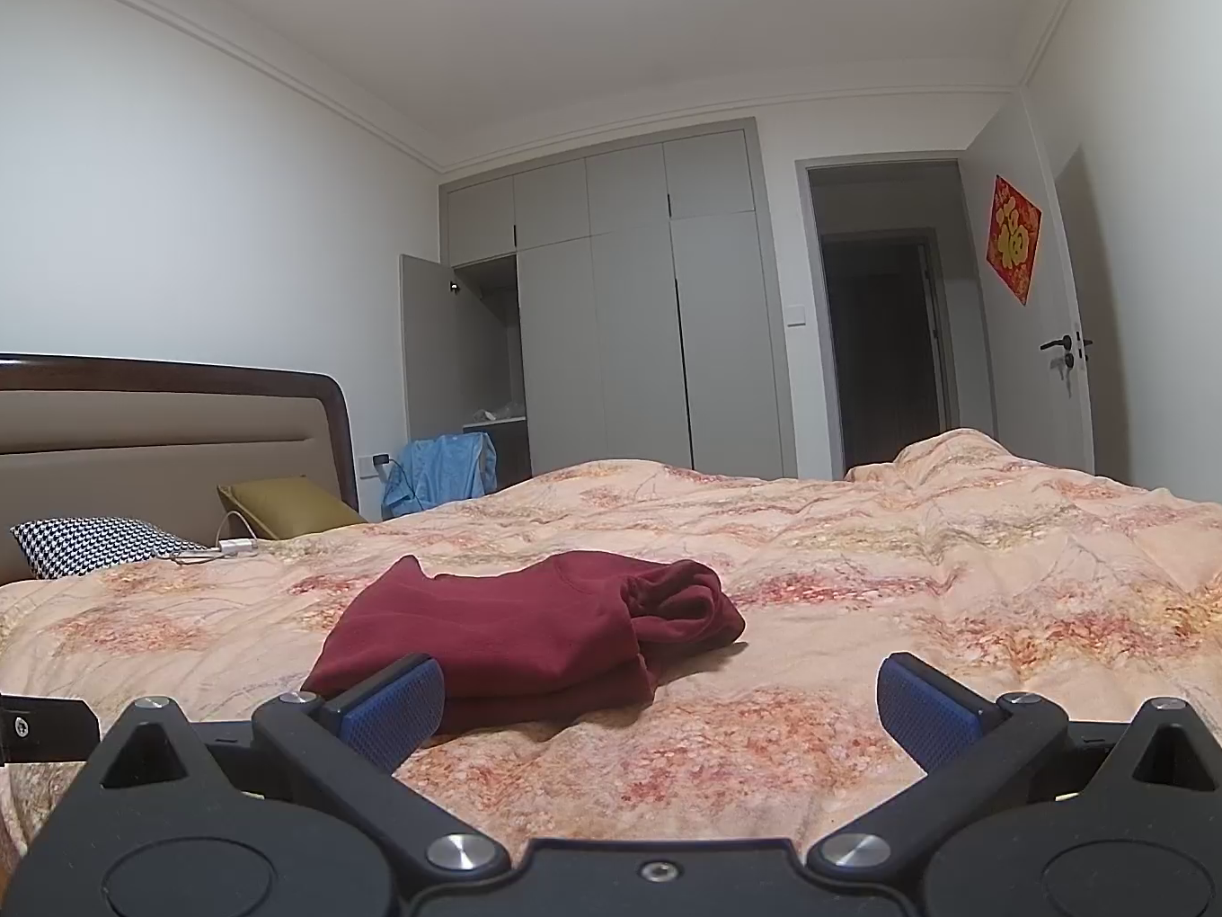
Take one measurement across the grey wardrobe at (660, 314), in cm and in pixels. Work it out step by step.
Physical size ≈ 133.6 cm
Edges: (517, 333), (777, 299)
Size in the image = √((777 − 517)² + (333 − 299)²) = 262 px
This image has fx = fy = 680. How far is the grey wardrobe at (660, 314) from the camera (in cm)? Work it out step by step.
Depth = focal length × physical size / size in the image = 680 × 133.6 / 262 = 346.7 cm
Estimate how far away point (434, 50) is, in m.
2.468
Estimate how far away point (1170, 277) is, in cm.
178.0
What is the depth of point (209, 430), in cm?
171.1
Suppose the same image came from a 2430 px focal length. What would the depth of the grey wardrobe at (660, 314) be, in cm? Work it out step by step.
Depth = focal length × physical size / size in the image = 2430 × 133.6 / 262 = 1239.1 cm
